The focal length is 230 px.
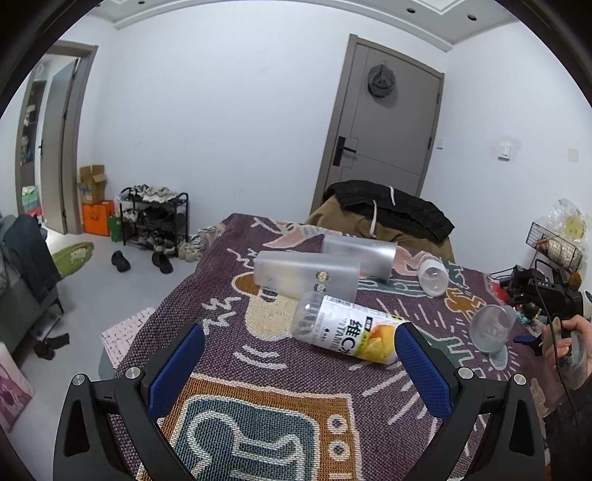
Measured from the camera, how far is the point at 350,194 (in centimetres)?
74.9

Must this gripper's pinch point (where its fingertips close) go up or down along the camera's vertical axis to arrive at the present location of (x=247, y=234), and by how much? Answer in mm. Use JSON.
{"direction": "up", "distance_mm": 84}

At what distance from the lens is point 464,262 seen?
110.4cm

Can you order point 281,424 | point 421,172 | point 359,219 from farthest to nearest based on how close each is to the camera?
1. point 421,172
2. point 359,219
3. point 281,424

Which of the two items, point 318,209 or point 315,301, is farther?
point 318,209

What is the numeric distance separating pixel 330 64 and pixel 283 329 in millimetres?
1849

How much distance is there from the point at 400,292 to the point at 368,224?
381 mm

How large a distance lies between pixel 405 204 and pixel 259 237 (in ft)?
1.854

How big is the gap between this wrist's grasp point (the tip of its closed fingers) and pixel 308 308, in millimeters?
119

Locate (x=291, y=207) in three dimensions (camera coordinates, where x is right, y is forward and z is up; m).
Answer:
(-0.054, 1.779, 0.396)

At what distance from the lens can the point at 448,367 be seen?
0.220 feet

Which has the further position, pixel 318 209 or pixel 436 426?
pixel 318 209

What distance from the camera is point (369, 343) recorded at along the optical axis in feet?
0.748

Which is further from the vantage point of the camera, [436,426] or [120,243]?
[120,243]

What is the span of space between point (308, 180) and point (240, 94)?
34.78 inches

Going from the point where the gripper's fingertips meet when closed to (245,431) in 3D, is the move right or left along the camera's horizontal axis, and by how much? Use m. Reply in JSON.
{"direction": "left", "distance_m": 0.046}

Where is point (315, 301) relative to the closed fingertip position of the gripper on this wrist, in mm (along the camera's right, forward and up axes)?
(20, 122, -15)

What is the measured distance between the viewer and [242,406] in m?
0.174

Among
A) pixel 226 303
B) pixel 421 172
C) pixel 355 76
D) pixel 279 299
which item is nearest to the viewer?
pixel 226 303

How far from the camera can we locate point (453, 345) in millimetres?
299

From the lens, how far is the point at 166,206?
1.521m

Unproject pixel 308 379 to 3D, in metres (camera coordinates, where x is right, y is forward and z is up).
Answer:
(0.011, 0.220, -0.131)

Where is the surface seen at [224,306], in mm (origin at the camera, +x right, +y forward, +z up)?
(-102, 297, -68)

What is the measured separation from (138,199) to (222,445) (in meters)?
1.882

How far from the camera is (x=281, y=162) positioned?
1618 mm

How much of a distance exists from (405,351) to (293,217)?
1.764m

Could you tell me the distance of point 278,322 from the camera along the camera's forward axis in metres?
0.293
